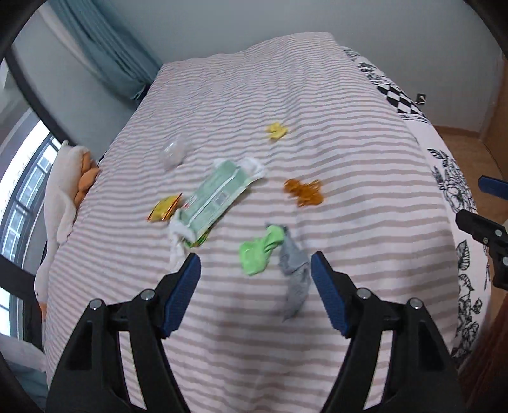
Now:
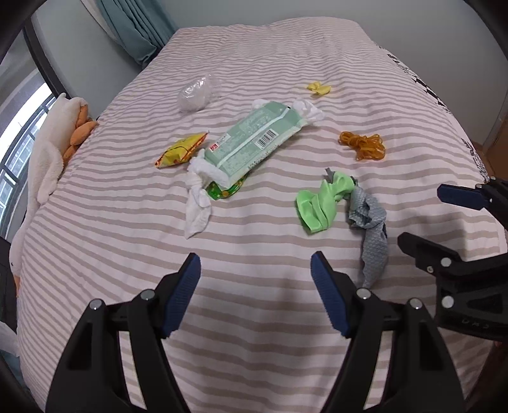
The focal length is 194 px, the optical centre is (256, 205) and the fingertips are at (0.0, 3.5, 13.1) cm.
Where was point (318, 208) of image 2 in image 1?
[254, 256]
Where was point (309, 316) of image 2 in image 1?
[249, 333]
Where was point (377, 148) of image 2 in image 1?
[315, 194]
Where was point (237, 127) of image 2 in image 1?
[202, 188]
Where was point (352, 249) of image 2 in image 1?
[281, 286]
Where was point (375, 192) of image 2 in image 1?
[306, 237]
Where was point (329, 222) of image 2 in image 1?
[262, 267]
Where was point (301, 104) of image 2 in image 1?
[249, 163]
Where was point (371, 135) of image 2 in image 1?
[312, 181]
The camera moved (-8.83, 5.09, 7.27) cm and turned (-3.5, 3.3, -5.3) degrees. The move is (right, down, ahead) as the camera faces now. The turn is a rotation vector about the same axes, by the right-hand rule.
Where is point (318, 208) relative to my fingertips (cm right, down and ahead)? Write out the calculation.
In image 1: (254, 256)
Lens distortion: small
Corrected for the turn = (254, 256) rotated by (3.5, -3.3, 5.3) degrees = (239, 243)
Parallax in x = 239 - 318 = -79 px
Pixels from centre = 239 - 256 = -17 px
Depth = (focal length × move right - pixels from centre × move ahead) / parallax = (194 × (-8.83) - (-17) × 7.27) / (-79) = (-1713.02 - (-123.59)) / (-79) = -1589.43 / (-79) = 20.1 cm
Right of the camera ≈ 6.7 cm
Down from the camera ≈ 0.3 cm
From the fingertips = (right, down, depth) - fingertips = (6.7, 0.3, 20.1) - (0.0, 3.5, 13.1) = (6.7, -3.2, 7.0) cm
Would closing now pinch that exact spot? no
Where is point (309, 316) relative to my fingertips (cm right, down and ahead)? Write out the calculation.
In image 1: (249, 333)
Lens distortion: too large to triangulate
Depth by eye ≈ 15.1 cm
Right of the camera ≈ 4.8 cm
Down from the camera ≈ 10.1 cm
From the fingertips = (right, down, depth) - fingertips = (4.8, 10.1, 15.1) - (0.0, 3.5, 13.1) = (4.8, 6.6, 2.0) cm
Would closing now pinch that exact spot? no
